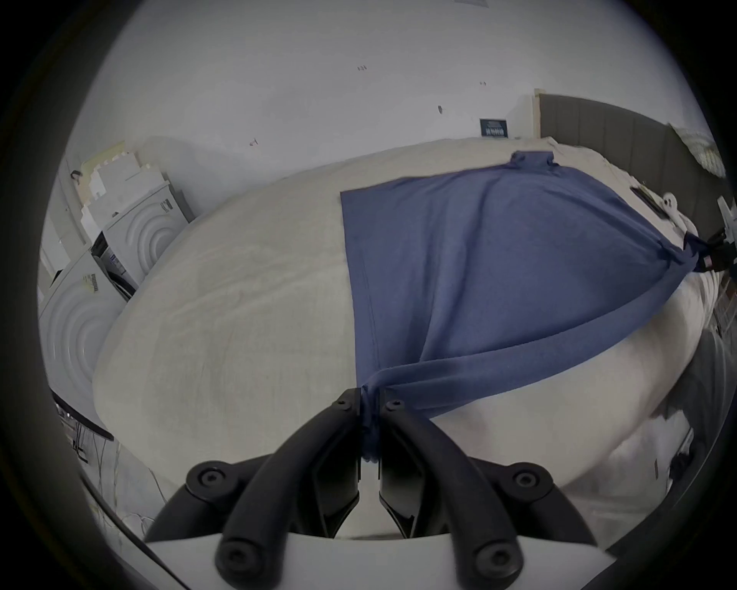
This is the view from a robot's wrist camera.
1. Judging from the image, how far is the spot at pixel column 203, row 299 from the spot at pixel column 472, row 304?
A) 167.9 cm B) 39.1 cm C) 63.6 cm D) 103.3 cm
B
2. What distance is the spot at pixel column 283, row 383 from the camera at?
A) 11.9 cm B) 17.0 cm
B
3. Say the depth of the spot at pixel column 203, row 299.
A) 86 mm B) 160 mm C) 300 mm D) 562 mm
C
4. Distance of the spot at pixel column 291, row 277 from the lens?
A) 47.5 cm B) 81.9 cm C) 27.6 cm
C
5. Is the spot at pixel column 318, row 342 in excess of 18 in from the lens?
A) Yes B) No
B
